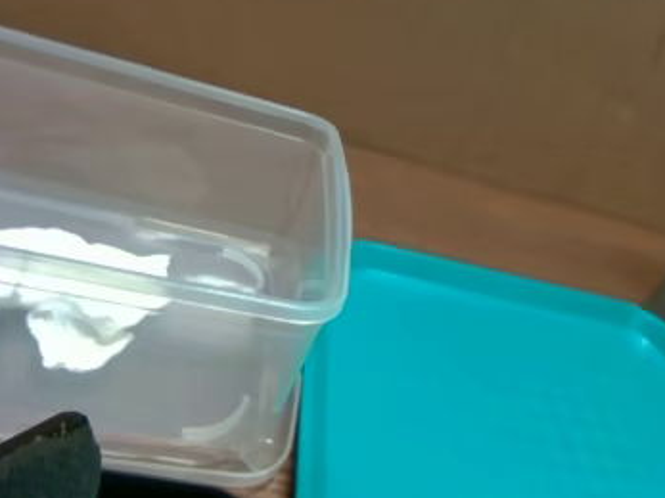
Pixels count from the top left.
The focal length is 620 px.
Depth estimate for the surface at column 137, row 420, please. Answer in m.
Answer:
Depth: 0.289 meters.
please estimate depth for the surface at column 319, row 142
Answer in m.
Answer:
I'd say 0.366 meters.
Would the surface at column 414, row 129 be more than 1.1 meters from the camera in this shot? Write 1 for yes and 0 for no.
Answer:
0
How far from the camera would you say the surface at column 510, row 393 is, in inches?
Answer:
Depth: 14.8 inches.
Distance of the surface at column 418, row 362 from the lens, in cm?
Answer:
37.6 centimeters or so.
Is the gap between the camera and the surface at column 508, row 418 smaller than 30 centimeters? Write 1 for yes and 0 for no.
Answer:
0
